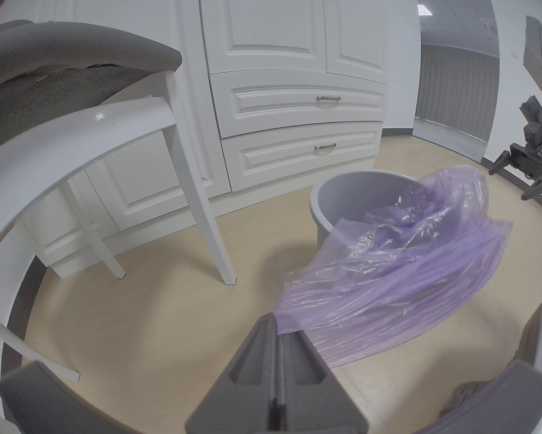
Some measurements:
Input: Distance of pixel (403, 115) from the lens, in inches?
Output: 62.3
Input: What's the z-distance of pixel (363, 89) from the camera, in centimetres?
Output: 58.5
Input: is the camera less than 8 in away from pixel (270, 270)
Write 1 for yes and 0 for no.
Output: 0
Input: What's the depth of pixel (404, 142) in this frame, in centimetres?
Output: 146.1
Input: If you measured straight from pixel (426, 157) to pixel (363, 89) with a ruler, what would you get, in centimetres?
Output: 103.3
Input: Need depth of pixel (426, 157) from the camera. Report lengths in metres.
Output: 1.100
